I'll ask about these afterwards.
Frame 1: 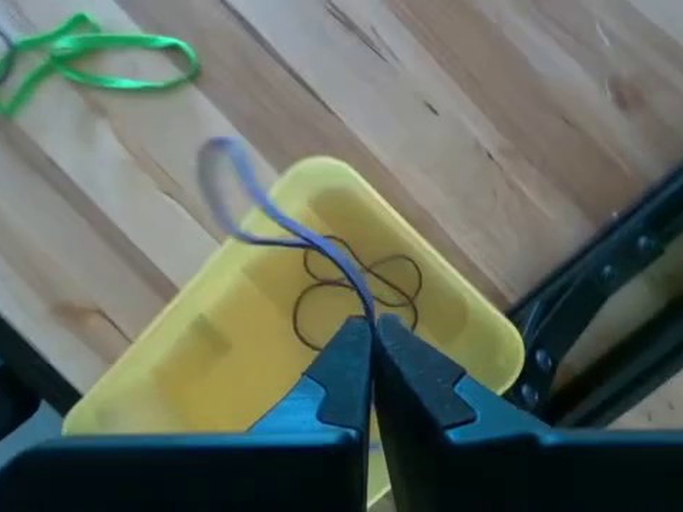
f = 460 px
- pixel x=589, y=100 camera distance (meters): 0.234
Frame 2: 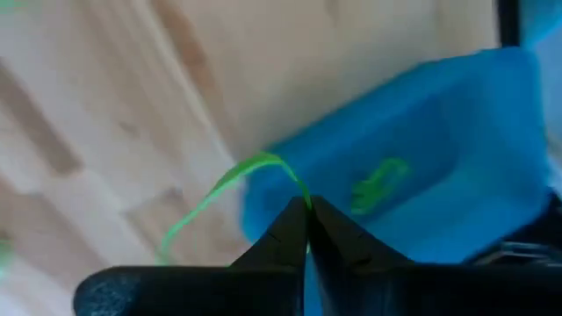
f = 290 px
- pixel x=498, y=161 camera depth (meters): 0.217
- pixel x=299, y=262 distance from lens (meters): 0.059
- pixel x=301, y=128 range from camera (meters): 0.210
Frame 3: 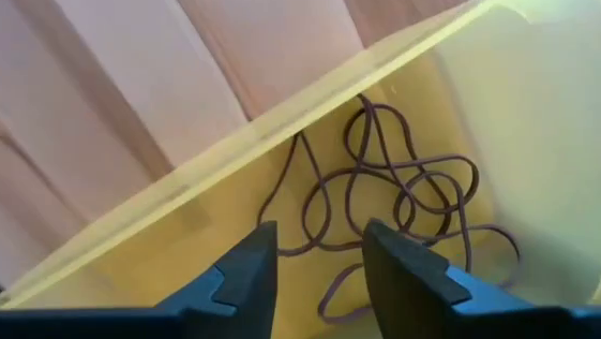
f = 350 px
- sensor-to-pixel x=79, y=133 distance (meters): 0.128
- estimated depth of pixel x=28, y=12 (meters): 0.113
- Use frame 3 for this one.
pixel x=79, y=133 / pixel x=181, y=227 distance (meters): 0.053
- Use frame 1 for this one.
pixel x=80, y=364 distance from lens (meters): 0.276
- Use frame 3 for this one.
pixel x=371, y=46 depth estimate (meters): 0.131
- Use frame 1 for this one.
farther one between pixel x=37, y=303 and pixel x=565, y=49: pixel x=37, y=303
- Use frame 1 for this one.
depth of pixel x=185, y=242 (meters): 0.260
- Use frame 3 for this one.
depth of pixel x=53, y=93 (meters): 0.122
